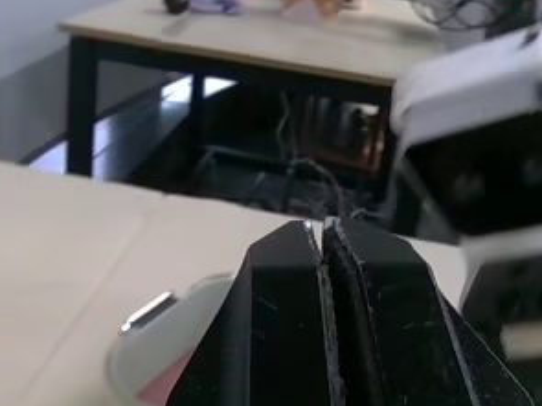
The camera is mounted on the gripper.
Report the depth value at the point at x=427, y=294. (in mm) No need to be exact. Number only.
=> 72
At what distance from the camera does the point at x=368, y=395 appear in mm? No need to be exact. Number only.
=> 65
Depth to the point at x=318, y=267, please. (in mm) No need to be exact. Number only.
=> 80
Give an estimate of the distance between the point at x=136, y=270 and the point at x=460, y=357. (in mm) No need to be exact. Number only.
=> 541
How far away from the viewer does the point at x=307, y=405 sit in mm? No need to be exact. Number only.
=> 62
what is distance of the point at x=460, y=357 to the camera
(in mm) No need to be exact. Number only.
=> 67
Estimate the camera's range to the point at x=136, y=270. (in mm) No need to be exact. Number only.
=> 591
